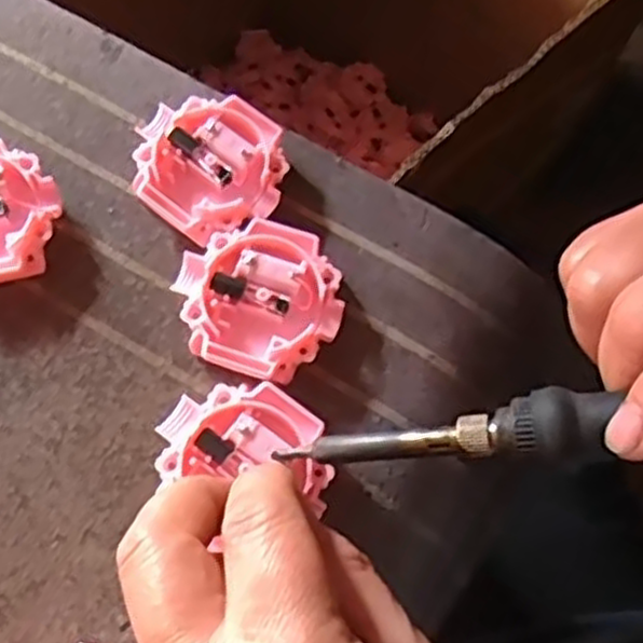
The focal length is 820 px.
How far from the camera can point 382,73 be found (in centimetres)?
92.4

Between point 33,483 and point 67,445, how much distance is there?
0.016 meters

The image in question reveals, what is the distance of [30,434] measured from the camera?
0.861 ft

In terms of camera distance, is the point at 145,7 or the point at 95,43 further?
the point at 145,7

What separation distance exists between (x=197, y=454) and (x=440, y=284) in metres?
0.105

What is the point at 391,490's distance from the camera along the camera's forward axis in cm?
27.0

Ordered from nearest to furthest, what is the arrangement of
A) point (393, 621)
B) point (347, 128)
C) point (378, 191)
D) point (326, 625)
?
point (326, 625) → point (393, 621) → point (378, 191) → point (347, 128)

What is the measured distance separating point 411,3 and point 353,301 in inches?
23.47

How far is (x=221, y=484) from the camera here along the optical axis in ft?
0.766

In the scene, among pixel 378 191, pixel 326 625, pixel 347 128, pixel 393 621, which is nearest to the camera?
pixel 326 625

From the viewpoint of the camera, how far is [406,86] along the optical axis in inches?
35.94

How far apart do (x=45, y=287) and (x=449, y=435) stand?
0.146 meters

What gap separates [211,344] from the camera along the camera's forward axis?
0.264m

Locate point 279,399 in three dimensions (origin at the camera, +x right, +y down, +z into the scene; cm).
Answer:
(-1.4, 2.5, 26.2)

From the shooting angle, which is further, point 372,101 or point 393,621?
point 372,101

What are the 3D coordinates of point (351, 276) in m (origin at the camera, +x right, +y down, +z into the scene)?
(0.010, -0.016, 0.288)

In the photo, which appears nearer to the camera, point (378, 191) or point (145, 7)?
point (378, 191)

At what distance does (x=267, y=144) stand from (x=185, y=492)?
5.09 inches

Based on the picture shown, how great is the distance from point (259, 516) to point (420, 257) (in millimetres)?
126

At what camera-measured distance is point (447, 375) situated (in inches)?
11.15

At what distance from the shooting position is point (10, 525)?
0.253 m

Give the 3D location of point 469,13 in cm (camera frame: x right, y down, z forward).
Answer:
(13.8, -28.9, 77.0)

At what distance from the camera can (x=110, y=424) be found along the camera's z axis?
0.871ft
